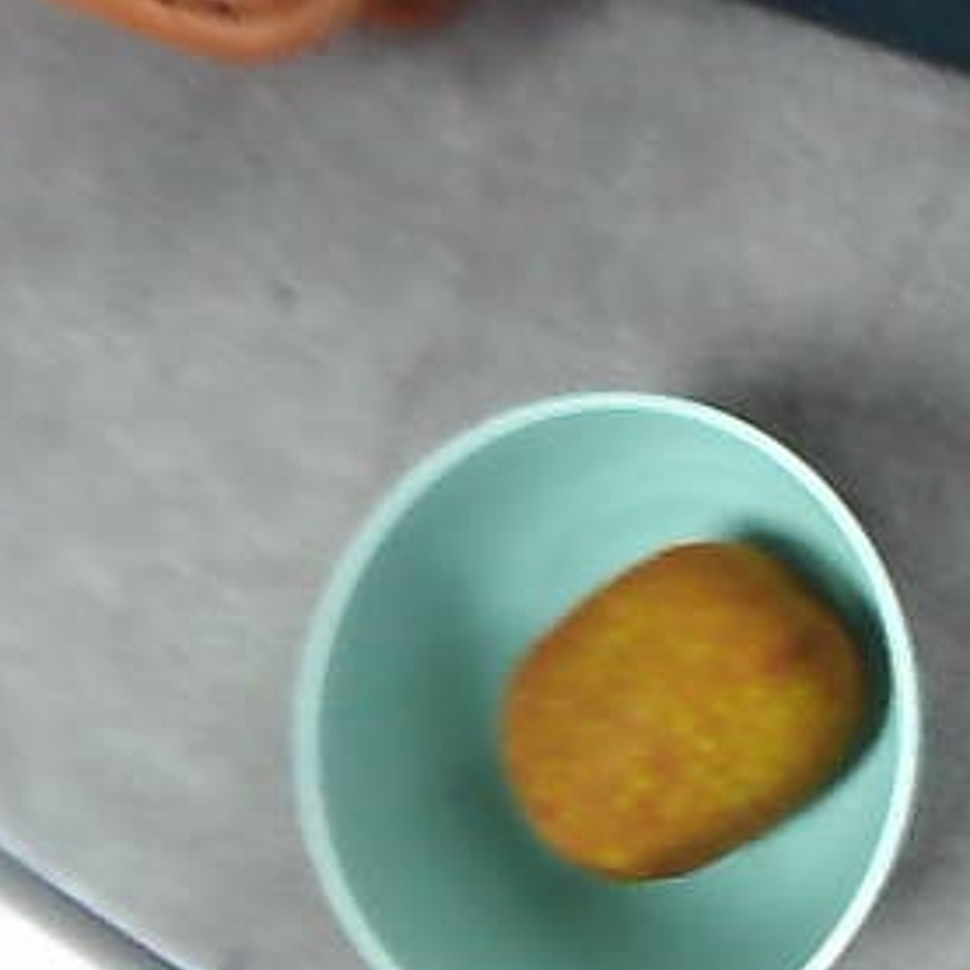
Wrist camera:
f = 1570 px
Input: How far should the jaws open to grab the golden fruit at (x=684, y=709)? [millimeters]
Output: The true width of the golden fruit at (x=684, y=709) is 68 mm.
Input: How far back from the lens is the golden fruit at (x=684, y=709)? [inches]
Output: In camera coordinates, the golden fruit at (x=684, y=709) has a depth of 11.0 in.
